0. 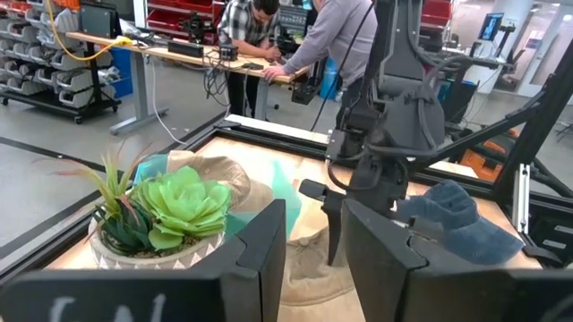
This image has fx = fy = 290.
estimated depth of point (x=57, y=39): 2.27 m
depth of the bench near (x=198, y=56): 2.10 m
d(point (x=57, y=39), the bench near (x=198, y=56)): 1.20 m
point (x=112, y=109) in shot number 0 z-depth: 3.02 m
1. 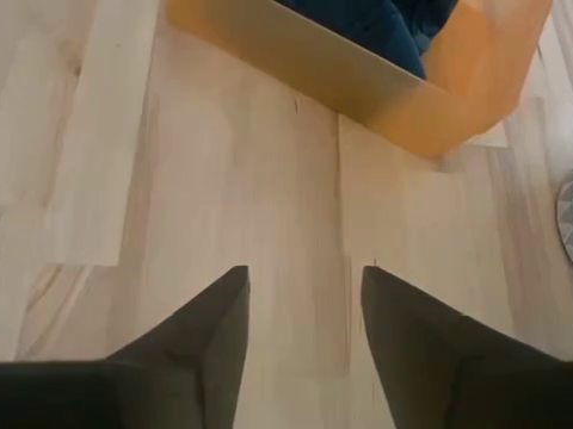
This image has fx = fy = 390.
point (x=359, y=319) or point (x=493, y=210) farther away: Point (x=493, y=210)
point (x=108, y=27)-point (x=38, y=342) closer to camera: Point (x=38, y=342)
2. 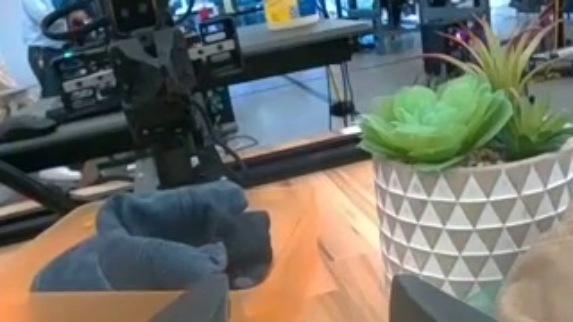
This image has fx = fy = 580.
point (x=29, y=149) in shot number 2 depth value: 1.02 m
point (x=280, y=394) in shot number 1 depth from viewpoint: 0.22 m
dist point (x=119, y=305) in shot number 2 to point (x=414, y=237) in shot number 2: 0.21 m
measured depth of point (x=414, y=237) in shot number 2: 0.37 m
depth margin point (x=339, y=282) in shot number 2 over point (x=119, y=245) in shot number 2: 0.07 m
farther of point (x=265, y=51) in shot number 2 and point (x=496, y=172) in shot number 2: Point (x=265, y=51) in shot number 2
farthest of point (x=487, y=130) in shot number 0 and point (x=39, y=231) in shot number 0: Point (x=39, y=231) in shot number 0
